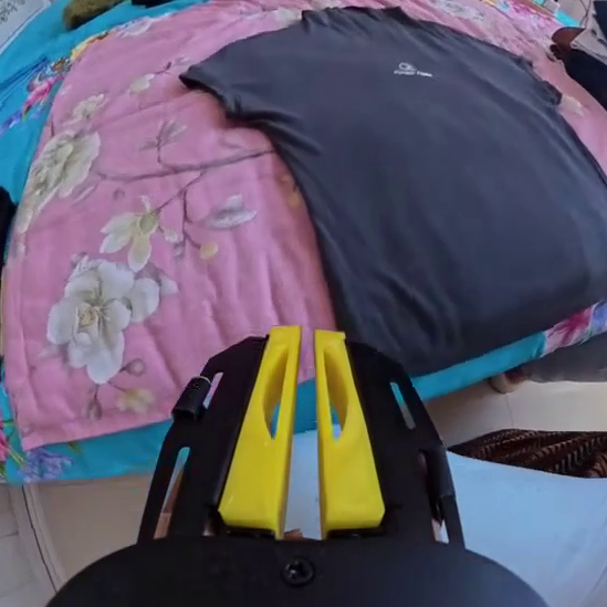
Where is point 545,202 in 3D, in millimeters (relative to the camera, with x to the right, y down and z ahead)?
(296, -130, 303)

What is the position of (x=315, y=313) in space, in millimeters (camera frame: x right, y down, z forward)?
(11, 8, 274)

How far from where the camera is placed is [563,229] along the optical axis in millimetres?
294

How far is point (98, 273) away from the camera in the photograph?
0.899 feet

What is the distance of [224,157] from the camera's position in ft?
1.036

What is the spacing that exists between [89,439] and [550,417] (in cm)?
118.3

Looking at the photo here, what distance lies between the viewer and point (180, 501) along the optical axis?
0.058m

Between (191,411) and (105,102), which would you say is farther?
(105,102)

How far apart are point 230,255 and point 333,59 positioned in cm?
36.1

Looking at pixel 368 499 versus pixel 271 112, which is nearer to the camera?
pixel 368 499

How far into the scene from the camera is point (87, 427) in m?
0.252

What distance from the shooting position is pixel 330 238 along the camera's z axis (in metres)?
0.286

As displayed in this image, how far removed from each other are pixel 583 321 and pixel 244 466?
47.1cm

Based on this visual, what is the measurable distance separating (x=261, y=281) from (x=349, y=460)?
0.223 m

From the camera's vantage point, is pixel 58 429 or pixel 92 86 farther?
pixel 92 86

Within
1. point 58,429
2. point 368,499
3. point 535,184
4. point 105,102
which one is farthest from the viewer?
point 105,102

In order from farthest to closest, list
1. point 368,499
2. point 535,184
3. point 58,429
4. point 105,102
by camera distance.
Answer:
point 105,102 → point 535,184 → point 58,429 → point 368,499

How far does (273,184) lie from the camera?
0.311 m

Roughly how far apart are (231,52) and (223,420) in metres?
0.535

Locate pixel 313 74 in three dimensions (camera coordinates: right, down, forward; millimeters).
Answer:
(12, -319, 370)

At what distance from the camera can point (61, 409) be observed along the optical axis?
0.248 metres

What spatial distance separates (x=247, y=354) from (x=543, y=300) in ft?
1.129

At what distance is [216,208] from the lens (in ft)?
0.976
